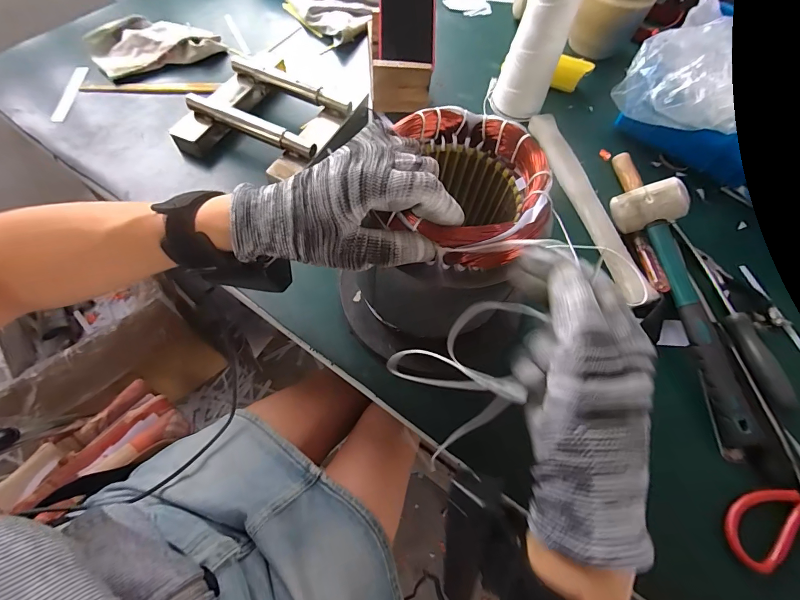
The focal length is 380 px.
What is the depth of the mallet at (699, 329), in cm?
39.1
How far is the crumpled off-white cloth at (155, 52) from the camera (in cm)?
54.9
